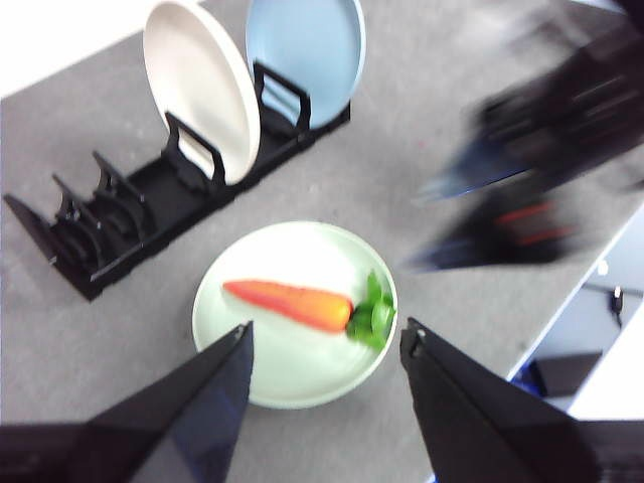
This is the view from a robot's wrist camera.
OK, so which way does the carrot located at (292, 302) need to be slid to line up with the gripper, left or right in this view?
right

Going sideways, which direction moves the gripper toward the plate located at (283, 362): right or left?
left

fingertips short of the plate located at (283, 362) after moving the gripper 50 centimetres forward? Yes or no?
No

